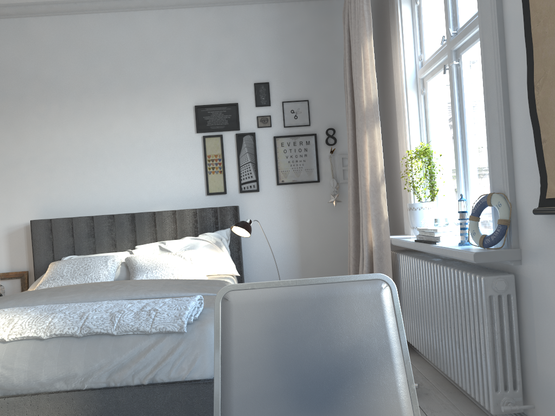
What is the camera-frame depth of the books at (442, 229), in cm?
245.2
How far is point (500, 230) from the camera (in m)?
1.922
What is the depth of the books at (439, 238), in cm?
246.6
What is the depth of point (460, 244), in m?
2.446
